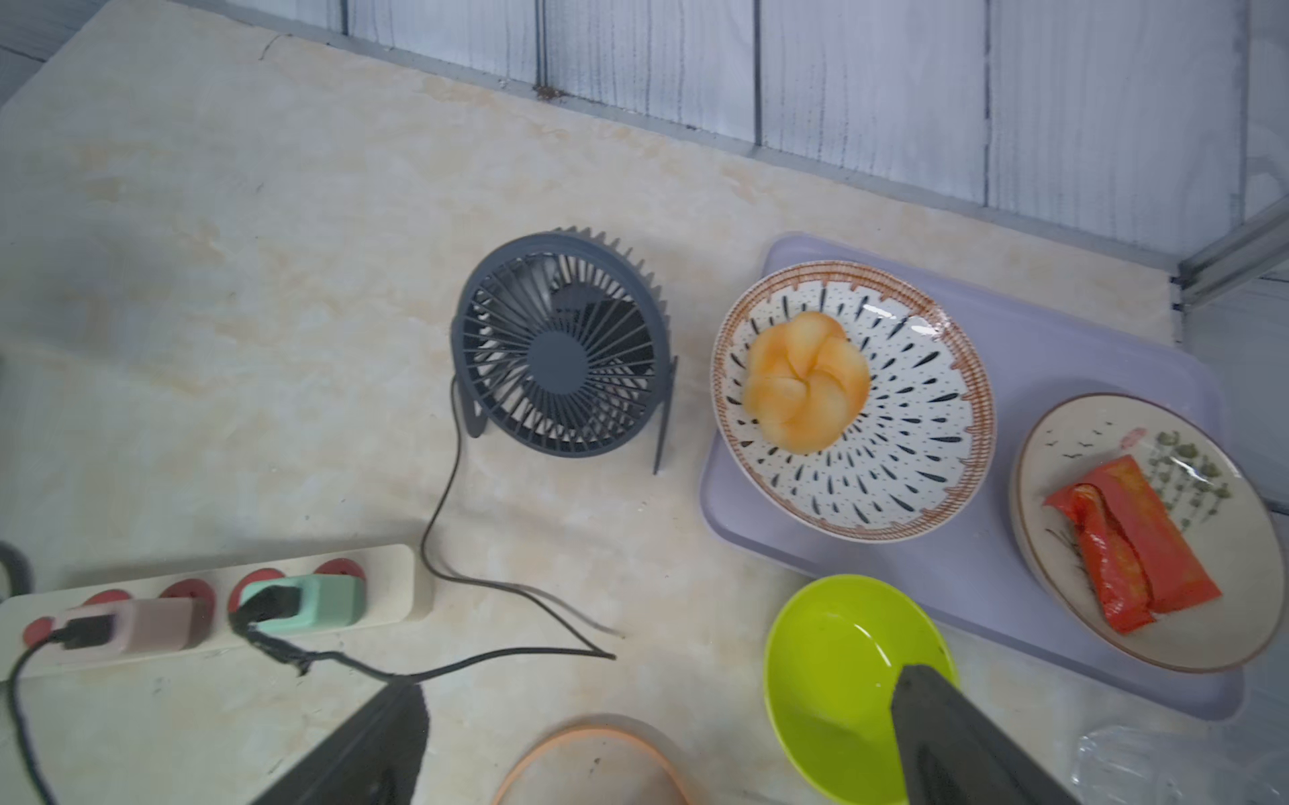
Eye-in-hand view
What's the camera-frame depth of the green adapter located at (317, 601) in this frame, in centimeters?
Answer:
about 23.4 centimeters
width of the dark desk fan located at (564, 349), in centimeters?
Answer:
about 13.2 centimeters
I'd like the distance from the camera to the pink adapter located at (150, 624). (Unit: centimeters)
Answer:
about 23.3 centimeters
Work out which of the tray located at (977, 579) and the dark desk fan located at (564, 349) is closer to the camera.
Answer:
the dark desk fan
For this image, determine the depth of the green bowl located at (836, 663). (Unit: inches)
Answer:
about 11.5 inches
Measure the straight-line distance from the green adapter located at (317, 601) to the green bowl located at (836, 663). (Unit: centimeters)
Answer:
about 30.6 centimeters
